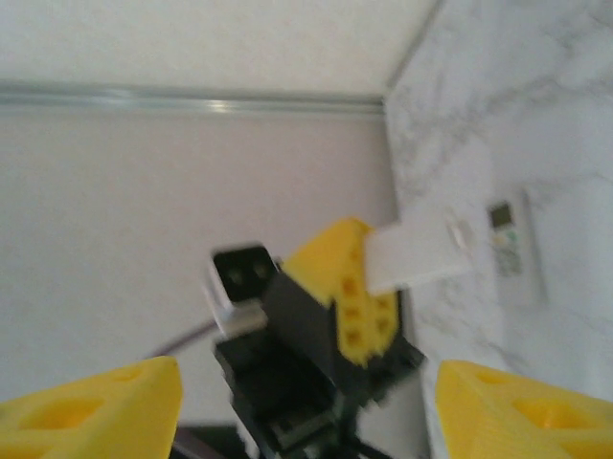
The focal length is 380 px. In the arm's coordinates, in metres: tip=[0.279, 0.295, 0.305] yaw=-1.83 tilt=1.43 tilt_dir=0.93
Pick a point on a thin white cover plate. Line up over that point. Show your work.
Thin white cover plate: pixel (421, 253)
Spot straight below the gripper: right of the image
Offset right in the image ≈ -0.045 m
Offset up in the image ≈ 0.025 m
Image right, in the arm's axes = (cos(yaw), sin(yaw)) = (cos(-1.83), sin(-1.83)) = (-0.256, -0.967)
Image up, in the arm's axes = (-sin(yaw), cos(yaw)) = (0.967, -0.256)
Move = offset right × image right + offset up × image up = -0.045 × (-0.256, -0.967) + 0.025 × (0.967, -0.256) = (0.036, 0.037) m
Target = tip + move = (0.279, 0.295) + (0.036, 0.037) = (0.315, 0.332) m
Length of the move = √(0.036² + 0.037²) = 0.052 m
Lined up already (within 0.02 m)? 0.052 ≥ 0.02, so no
